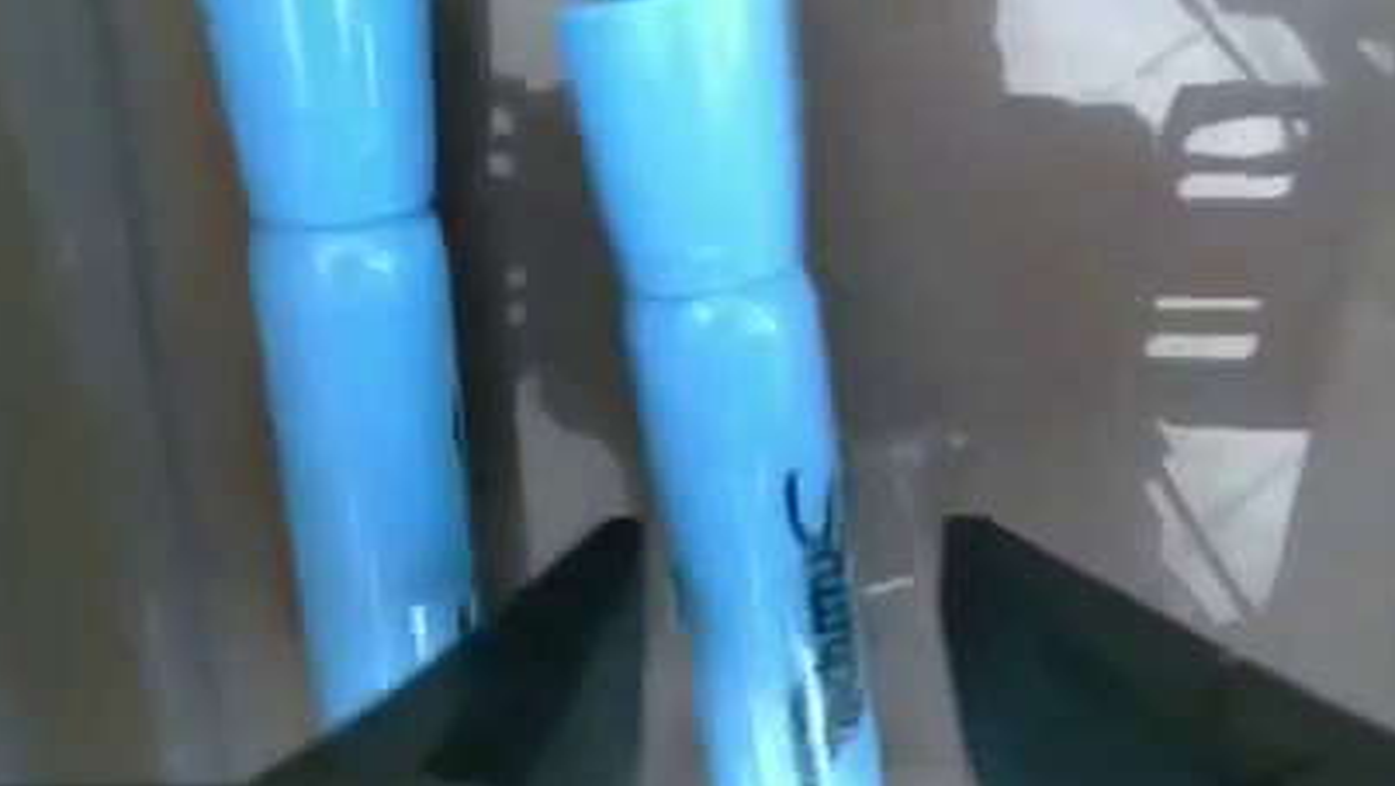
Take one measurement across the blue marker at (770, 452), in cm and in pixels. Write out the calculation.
True size ~ 1.5 cm
Endpoints: (650, 467), (839, 444)
Size in pixels = sqrt((839 - 650)**2 + (467 - 444)**2) = 190 px
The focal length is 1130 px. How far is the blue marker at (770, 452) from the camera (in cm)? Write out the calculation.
Depth = focal length * true size / size in pixels = 1130 * 1.5 / 190 = 8.9 cm
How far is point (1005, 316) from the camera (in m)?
0.108
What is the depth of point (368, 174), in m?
0.087
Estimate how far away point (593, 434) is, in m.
0.115
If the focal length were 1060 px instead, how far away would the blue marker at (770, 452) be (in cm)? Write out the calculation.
Depth = focal length * true size / size in pixels = 1060 * 1.5 / 190 = 8.4 cm
